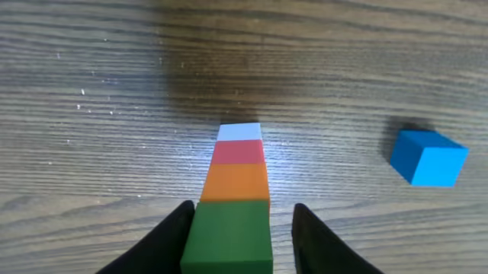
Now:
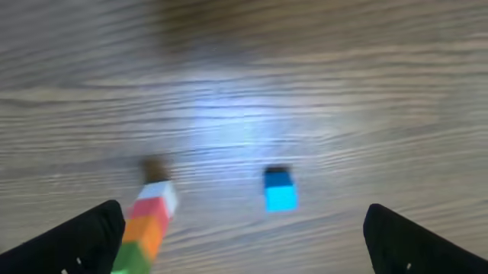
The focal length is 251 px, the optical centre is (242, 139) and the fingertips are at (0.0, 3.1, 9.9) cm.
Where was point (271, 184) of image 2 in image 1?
[426, 144]
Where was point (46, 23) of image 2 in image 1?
out of view
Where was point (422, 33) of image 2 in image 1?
out of view
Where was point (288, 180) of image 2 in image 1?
[448, 142]
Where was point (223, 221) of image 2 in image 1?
[327, 197]
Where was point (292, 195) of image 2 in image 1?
[460, 161]
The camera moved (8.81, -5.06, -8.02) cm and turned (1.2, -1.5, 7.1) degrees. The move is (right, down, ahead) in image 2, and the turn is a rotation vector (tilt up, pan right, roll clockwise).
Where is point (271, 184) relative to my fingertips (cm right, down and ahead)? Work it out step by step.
In image 1: (426, 144)
Lens distortion: small
Without the rotation = (426, 144) rotated by (-1.2, 1.5, -7.1) degrees = (436, 126)
Parallax in x = 436 - 271 = 165 px
Pixels from centre = 436 - 242 = 194 px
Depth = (focal length * move right - pixels from centre * move ahead) / parallax = (251 * 8.81 - 194 * (-8.02)) / 165 = (2211.31 - (-1555.88)) / 165 = 3767.19 / 165 = 22.8 cm
Right of the camera = (x - centre x) * depth / focal length = (271 - 242) * 22.8 / 251 = 2.6 cm
Down from the camera = (y - centre y) * depth / focal length = (184 - 139) * 22.8 / 251 = 4.1 cm
From the fingertips = (right, down, depth) - fingertips = (2.6, 4.1, 22.8) - (0.0, 3.1, 9.9) = (2.6, 1.0, 12.9) cm
Between the fingers? no
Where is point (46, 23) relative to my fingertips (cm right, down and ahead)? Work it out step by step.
In image 1: out of view, so can't triangulate
Estimated depth ~ 19.5 cm
Right of the camera ~ -15.4 cm
Down from the camera ~ -9.1 cm
From the fingertips = (right, down, depth) - fingertips = (-15.4, -9.1, 19.5) - (0.0, 3.1, 9.9) = (-15.4, -12.2, 9.6) cm
Between the fingers? no
